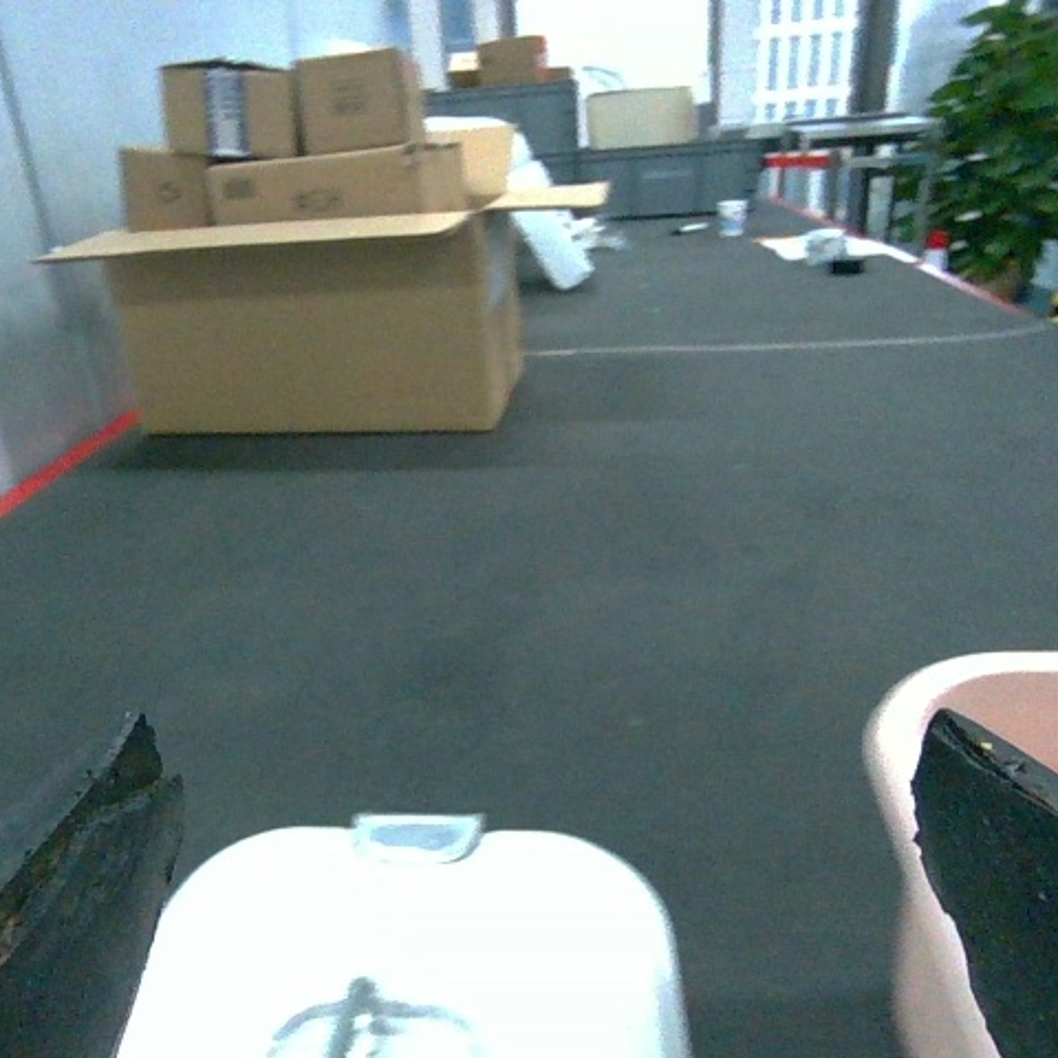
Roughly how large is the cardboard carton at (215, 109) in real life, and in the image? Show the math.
Real span ≈ 14.8 cm
Edges: (164, 109), (294, 109)
Span in the image = 294 - 164 = 130 px
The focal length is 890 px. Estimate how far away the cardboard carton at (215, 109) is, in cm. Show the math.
Depth = focal length · real span / span in the image = 890 · 14.8 / 130 = 101.3 cm
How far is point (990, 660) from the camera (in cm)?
30.4
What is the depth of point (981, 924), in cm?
8.9
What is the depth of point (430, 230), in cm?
86.5
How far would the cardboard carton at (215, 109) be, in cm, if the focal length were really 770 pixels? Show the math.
Depth = focal length · real span / span in the image = 770 · 14.8 / 130 = 87.7 cm
